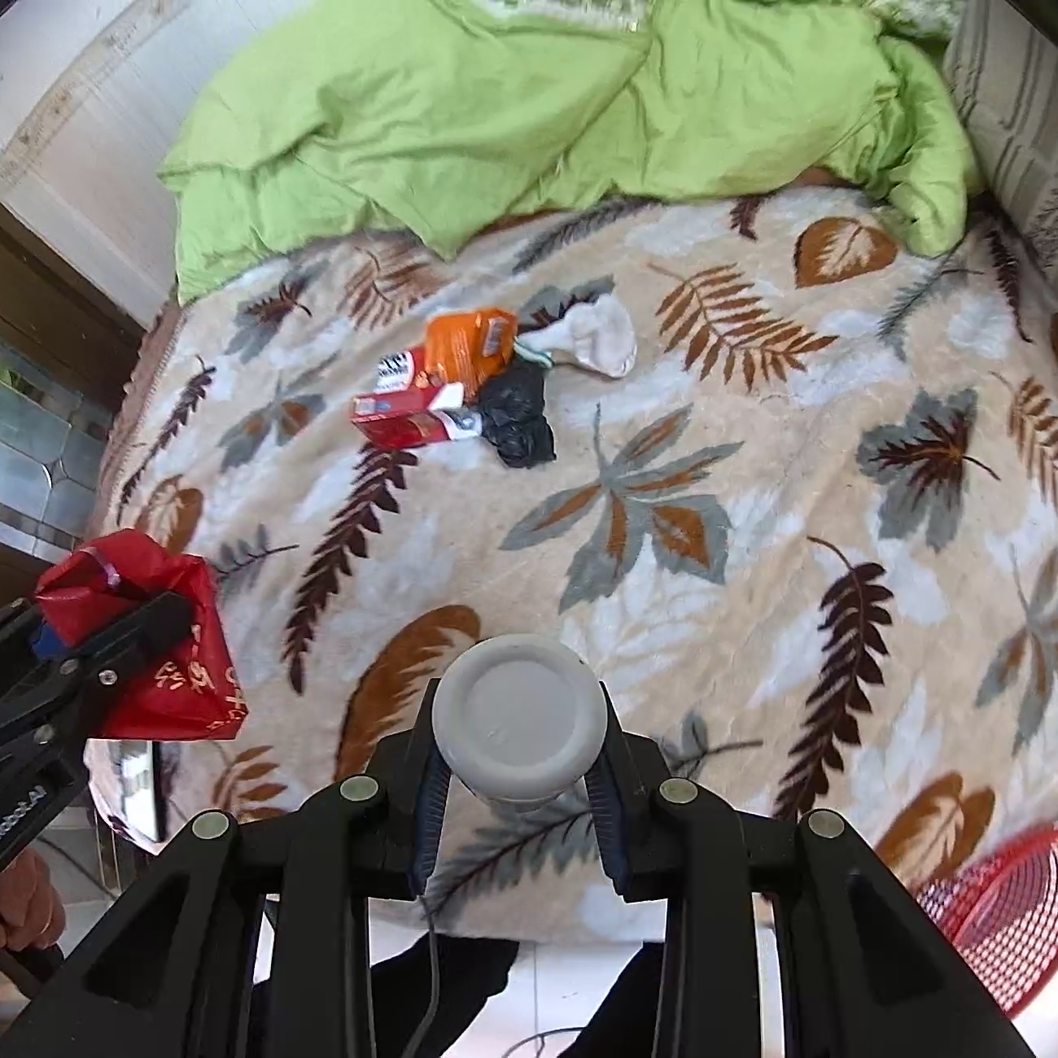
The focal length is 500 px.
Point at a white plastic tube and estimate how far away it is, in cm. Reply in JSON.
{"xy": [522, 717], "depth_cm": 8.1}
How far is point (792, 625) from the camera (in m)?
0.280
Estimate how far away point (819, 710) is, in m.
0.258
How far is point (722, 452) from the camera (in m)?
0.330
